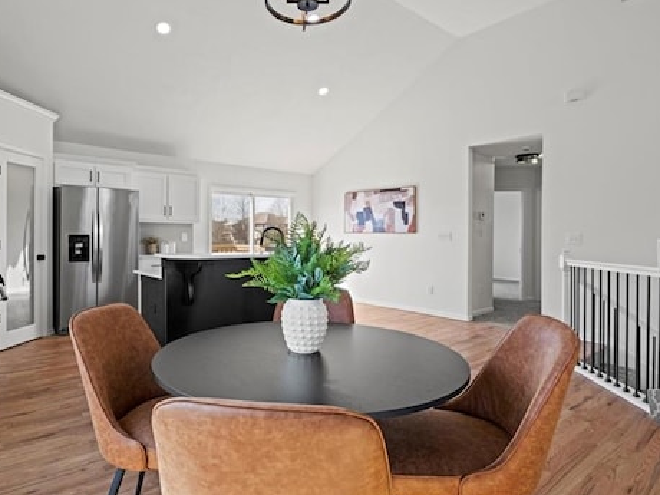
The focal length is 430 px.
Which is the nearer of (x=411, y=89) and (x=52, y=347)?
(x=52, y=347)

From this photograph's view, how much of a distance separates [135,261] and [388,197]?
398 centimetres

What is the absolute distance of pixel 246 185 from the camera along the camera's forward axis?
24.8 ft

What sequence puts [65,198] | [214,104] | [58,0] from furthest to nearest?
[214,104], [65,198], [58,0]

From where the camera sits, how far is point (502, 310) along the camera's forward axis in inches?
271

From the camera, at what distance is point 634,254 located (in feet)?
15.3

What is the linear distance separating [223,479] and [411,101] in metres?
6.67

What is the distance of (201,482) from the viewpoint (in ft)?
2.61

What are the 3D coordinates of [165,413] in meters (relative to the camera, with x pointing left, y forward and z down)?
(0.30, 0.77, 0.31)

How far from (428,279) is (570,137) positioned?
2565mm

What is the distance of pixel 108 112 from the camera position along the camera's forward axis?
5249 millimetres

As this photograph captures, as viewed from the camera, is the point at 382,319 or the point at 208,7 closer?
the point at 208,7

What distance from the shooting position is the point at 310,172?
8.54m

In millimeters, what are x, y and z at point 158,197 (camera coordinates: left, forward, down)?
(2468, 6007, -721)

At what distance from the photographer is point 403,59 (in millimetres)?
6146

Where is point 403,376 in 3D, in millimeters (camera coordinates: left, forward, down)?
(-225, 1385, 402)

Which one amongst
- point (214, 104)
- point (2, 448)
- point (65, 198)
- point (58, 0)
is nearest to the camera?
point (2, 448)

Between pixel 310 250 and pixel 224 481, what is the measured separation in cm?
92

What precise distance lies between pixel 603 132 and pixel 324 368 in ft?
15.5

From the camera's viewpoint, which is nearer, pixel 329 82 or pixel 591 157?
pixel 591 157

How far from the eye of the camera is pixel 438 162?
21.1 feet

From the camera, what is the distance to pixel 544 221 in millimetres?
5388

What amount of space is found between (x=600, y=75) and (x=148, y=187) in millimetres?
5560
